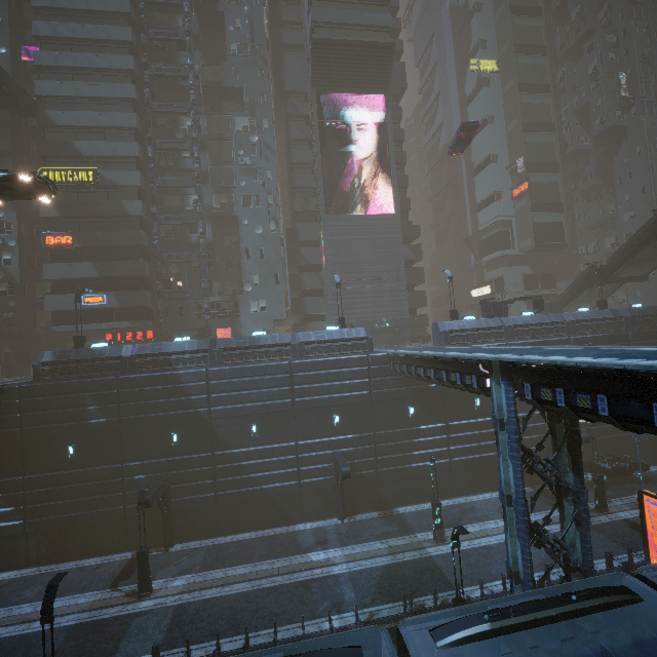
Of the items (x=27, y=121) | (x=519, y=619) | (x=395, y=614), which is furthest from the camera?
(x=27, y=121)

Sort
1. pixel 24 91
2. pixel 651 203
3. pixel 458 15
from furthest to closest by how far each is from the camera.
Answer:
pixel 458 15 → pixel 651 203 → pixel 24 91

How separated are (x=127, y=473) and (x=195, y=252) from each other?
70.5 ft

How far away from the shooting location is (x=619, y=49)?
164ft

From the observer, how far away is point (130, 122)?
32938 mm

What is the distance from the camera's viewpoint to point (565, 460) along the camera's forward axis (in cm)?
1354

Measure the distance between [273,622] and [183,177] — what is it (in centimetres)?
3759

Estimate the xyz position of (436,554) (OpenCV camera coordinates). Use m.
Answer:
(6.46, 13.51, 19.61)

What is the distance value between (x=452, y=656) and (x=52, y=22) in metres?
54.9

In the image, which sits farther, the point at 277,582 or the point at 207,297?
the point at 207,297

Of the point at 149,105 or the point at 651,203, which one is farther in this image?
the point at 651,203

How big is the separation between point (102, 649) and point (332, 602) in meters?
10.7

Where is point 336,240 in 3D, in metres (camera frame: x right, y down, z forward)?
(0.87, -9.89, 37.03)

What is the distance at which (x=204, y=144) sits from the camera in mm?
36875

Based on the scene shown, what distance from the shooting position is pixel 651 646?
9195 mm

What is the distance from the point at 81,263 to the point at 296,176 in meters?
24.7

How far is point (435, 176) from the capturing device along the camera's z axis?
67.9 metres

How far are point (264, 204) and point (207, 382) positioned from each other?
2267 centimetres

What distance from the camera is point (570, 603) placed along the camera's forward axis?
9328mm

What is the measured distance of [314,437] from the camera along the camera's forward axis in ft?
81.9

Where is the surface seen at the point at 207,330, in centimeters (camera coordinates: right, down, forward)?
(-1274, 16, 3469)

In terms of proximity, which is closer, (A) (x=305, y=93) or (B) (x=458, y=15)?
(A) (x=305, y=93)

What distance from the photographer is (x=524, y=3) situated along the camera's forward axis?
49406mm
